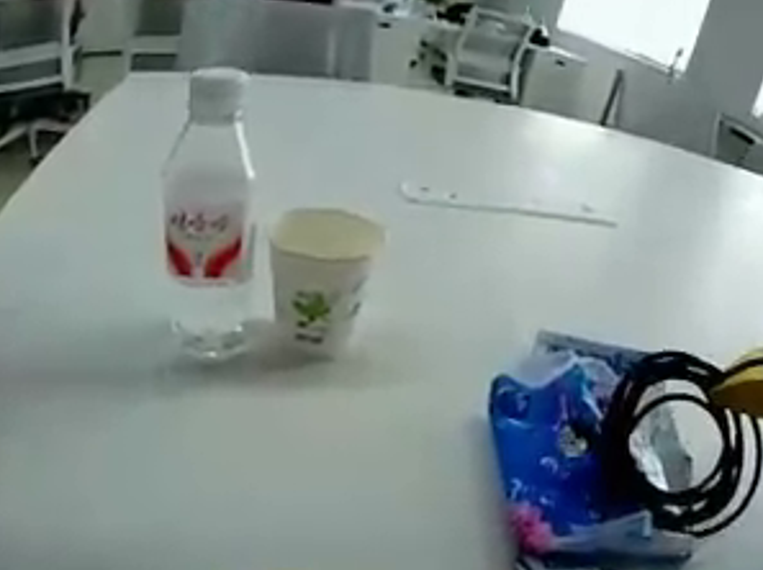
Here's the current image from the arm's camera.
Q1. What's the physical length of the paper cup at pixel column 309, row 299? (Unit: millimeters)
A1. approximately 92 millimeters

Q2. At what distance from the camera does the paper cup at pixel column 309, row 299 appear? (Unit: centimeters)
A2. approximately 31.3 centimeters

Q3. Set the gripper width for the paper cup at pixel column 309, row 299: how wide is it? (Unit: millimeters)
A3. approximately 57 millimeters

